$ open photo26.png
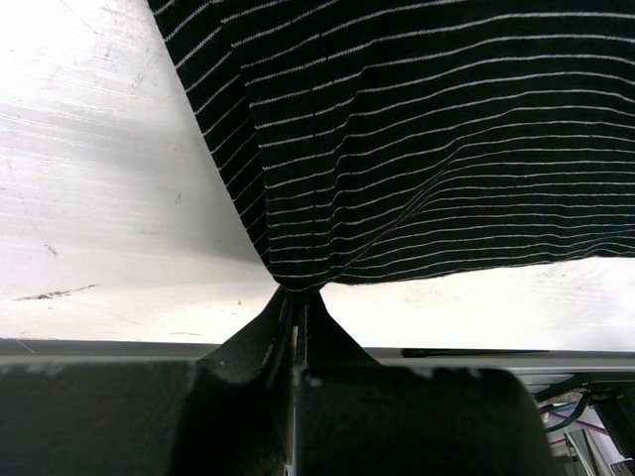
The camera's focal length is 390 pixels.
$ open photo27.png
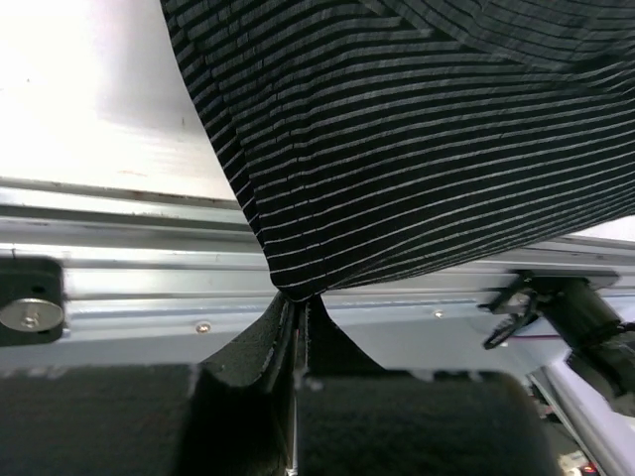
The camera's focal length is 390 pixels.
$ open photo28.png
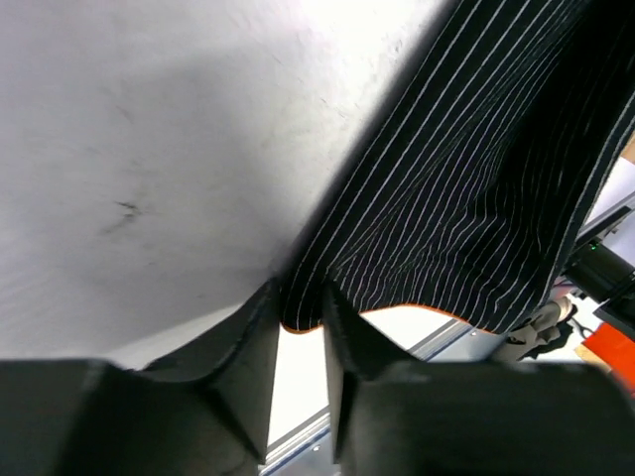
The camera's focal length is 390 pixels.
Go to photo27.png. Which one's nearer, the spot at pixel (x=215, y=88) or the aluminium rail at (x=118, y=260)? the spot at pixel (x=215, y=88)
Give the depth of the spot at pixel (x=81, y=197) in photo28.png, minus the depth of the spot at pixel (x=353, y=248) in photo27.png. -6.3 centimeters
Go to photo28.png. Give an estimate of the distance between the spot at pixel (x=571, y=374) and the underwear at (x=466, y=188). around 14.0 centimeters
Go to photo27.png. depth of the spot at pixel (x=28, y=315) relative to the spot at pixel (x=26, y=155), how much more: around 6.3 centimeters
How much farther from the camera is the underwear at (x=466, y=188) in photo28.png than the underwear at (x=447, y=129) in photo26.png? 5.7 centimeters
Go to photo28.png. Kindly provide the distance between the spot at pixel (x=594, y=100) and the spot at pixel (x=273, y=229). around 11.8 centimeters
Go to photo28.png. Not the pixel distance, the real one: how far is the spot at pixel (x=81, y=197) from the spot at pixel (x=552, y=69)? around 15.1 centimeters
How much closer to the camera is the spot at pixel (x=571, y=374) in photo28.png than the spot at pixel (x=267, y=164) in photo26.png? 6.3 centimeters
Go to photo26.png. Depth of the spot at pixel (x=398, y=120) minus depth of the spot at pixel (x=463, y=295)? around -9.5 centimeters
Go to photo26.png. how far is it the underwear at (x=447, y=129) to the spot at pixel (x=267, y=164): around 5.0 centimeters
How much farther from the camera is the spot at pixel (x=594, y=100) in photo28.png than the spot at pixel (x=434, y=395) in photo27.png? 10.0 centimeters
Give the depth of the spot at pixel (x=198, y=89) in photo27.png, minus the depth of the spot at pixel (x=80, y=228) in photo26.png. 2.4 centimeters
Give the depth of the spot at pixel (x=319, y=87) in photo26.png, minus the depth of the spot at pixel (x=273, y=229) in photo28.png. -4.1 centimeters
